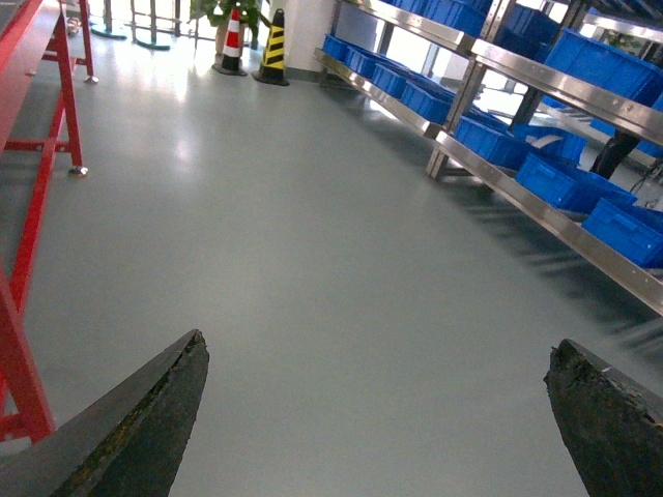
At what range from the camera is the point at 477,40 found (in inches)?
91.48

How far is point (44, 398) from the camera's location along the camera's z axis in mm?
835

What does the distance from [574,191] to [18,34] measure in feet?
7.28

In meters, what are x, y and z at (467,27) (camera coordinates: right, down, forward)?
(0.781, -1.404, 2.493)

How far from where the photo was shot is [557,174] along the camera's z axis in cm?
209.0

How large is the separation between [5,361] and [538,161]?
2.30 m

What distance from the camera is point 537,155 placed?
2.28 m

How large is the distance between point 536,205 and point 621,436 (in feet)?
7.29

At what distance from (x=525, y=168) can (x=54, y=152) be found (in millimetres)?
2303

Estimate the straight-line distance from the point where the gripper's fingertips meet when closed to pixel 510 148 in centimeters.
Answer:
257.1

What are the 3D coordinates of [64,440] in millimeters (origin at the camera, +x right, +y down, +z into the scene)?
(-43, 29, 65)

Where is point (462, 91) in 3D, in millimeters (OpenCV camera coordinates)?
(780, -1054, 2602)

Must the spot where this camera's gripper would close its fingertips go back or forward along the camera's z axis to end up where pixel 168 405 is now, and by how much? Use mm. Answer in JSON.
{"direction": "back", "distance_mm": 22}

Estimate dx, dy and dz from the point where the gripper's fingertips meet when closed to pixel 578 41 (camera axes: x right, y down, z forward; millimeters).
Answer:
(1082, -1010, 1767)

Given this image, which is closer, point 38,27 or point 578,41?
point 38,27

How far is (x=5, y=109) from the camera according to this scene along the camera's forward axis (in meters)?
0.68

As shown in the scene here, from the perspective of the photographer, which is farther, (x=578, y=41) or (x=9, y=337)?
(x=578, y=41)

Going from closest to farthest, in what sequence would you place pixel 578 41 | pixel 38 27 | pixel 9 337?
1. pixel 9 337
2. pixel 38 27
3. pixel 578 41

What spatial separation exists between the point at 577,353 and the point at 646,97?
85.25 inches

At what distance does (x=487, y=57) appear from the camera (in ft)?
7.41

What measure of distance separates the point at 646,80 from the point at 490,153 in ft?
2.58

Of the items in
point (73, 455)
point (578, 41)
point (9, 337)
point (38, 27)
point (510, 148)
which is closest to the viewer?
point (73, 455)

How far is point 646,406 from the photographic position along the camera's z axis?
0.07 meters

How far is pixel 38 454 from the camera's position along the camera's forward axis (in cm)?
6.2

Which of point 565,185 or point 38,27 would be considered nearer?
point 38,27

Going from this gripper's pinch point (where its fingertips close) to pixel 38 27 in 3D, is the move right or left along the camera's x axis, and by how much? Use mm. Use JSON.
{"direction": "left", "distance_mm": 727}

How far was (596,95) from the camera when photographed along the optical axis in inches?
69.59
